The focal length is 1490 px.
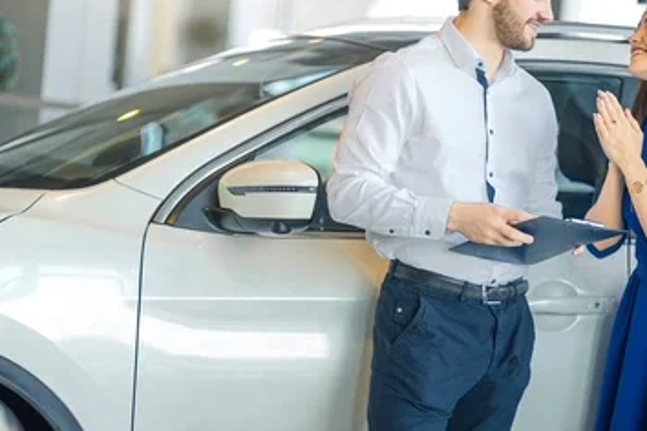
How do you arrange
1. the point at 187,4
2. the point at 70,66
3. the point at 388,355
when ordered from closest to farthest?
the point at 388,355 → the point at 70,66 → the point at 187,4

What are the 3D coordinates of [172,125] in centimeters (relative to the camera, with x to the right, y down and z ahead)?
(-37, -22, 362)

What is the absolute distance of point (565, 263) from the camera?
10.9ft

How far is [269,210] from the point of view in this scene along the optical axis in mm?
3068

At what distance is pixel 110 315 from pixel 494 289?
2.62 ft

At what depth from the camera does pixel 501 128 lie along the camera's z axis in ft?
10.3

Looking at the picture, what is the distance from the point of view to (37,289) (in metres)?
3.09

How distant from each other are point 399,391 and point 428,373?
0.08 m

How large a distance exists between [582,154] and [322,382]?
33.5 inches

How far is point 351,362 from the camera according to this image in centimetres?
323

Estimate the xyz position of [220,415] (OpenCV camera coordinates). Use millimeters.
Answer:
(-219, 425, 3176)

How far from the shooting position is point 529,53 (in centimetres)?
344

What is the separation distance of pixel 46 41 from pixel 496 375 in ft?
32.7

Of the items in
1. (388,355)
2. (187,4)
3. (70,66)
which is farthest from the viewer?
(187,4)

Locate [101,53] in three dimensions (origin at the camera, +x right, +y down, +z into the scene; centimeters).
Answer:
(-203, -148, 1367)

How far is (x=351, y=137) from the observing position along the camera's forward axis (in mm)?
3024

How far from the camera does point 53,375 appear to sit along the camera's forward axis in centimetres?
310

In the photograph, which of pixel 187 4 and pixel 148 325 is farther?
pixel 187 4

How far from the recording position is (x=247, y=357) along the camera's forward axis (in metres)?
3.18

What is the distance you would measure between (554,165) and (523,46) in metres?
0.31

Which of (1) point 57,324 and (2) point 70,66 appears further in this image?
(2) point 70,66

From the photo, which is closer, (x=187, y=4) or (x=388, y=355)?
(x=388, y=355)

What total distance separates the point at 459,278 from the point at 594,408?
0.54m
